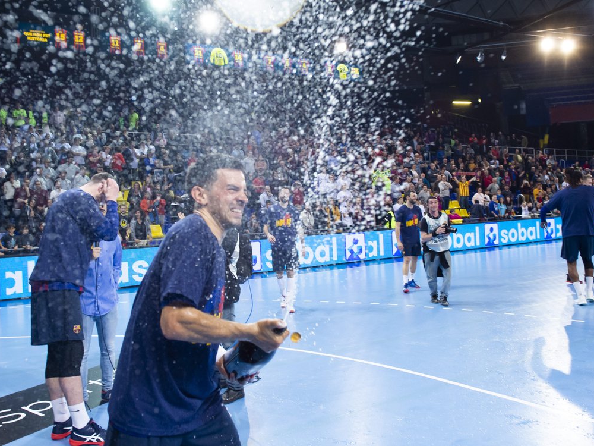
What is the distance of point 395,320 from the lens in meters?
7.78

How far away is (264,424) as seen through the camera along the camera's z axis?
13.6 ft

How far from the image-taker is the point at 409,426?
394 cm

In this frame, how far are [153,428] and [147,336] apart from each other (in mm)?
335

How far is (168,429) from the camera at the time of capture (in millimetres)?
2034

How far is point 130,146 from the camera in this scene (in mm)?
16685

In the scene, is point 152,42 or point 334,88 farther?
point 334,88

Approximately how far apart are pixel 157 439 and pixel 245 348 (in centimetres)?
46

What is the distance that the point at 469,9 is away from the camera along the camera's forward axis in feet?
81.1

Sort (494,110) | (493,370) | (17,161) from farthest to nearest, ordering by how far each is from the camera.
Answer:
(494,110) > (17,161) > (493,370)

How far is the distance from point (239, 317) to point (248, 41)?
18412mm

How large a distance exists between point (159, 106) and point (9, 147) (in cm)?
762

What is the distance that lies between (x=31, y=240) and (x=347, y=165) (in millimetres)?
11997

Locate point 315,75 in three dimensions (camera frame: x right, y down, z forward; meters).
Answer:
(0.87, -7.05, 26.34)

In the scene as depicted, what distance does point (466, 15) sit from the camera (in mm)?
23718

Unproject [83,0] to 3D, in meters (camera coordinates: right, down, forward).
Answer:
(-7.37, -7.66, 19.03)

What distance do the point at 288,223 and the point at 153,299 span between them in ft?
22.5

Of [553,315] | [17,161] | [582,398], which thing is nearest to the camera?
[582,398]

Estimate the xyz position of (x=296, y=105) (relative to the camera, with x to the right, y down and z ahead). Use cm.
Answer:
(-1, -554, 2592)

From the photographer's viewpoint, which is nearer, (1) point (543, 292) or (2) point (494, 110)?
(1) point (543, 292)

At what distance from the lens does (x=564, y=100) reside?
3305 centimetres

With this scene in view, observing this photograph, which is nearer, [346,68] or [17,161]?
[17,161]

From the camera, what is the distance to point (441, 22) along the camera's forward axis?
2781 cm
